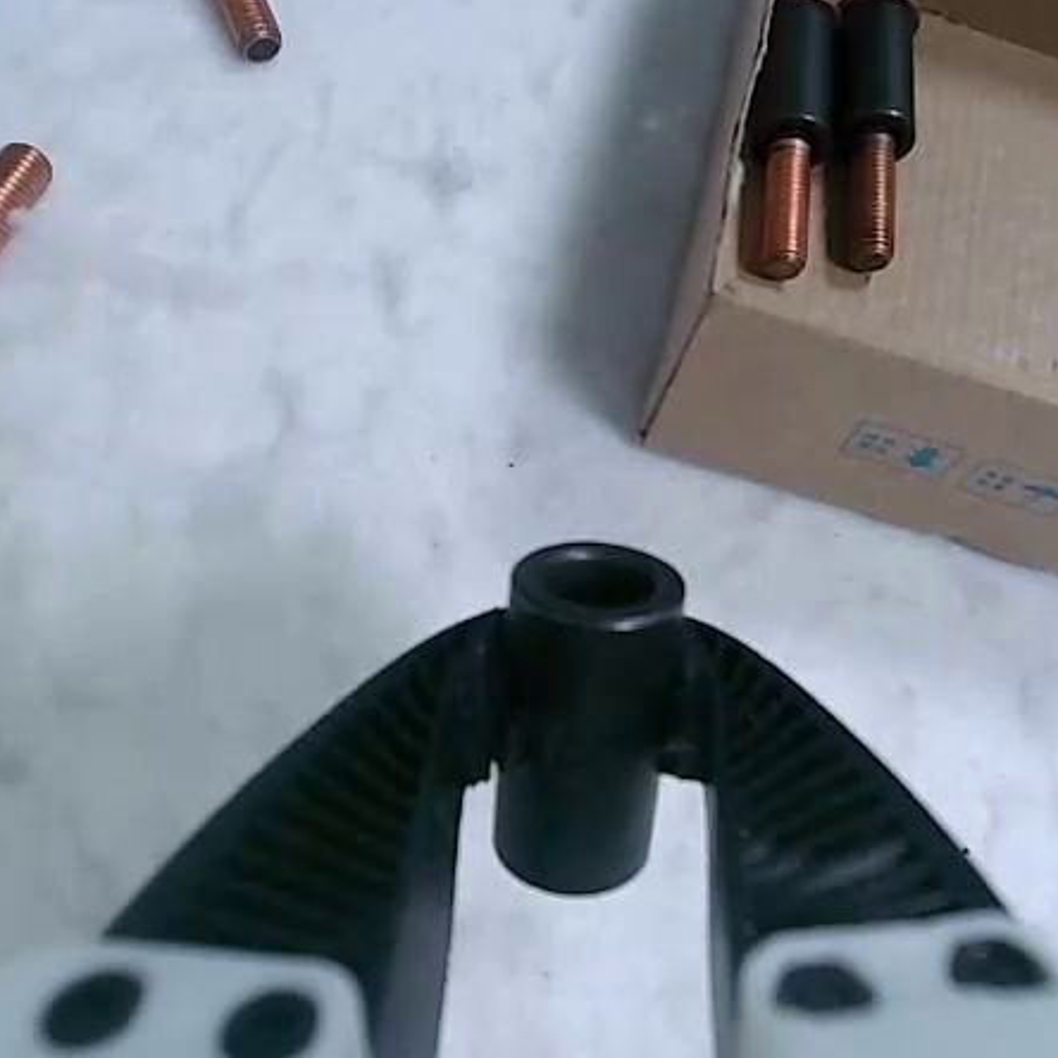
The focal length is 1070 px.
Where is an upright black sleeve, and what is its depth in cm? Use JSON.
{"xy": [589, 737], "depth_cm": 11.9}
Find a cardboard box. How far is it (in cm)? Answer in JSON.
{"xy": [982, 475], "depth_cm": 18.9}
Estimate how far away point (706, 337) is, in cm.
17.0
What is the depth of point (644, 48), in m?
0.250
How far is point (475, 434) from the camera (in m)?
0.201
